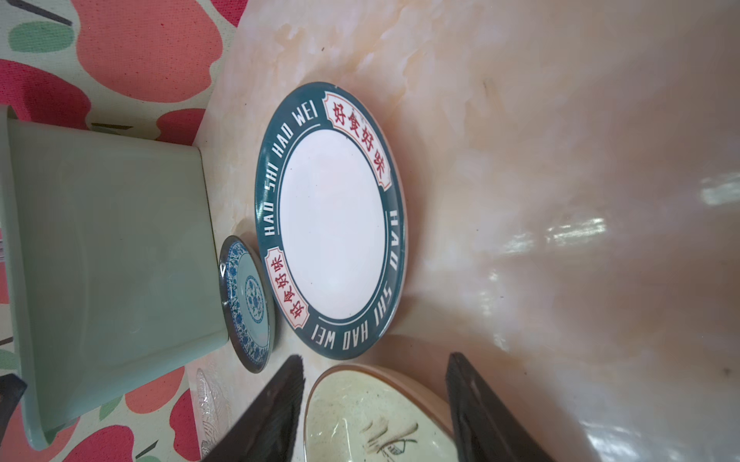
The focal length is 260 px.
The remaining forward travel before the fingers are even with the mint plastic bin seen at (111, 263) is 0.206 meters.
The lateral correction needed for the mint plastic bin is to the left.
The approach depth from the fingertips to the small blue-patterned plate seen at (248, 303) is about 0.190 meters.
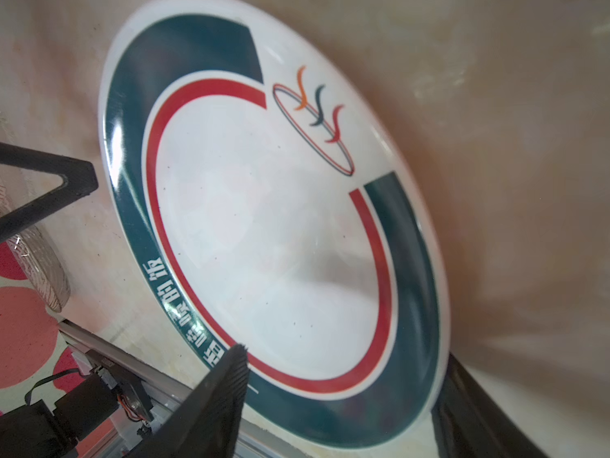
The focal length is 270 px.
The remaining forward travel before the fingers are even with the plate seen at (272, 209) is 0.029 meters.
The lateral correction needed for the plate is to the left.
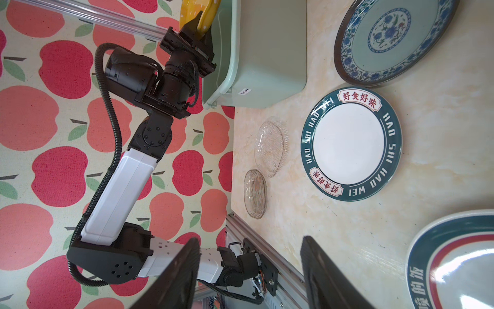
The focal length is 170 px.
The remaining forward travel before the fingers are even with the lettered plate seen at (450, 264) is 0.053 meters.
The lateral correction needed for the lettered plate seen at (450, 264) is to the right.
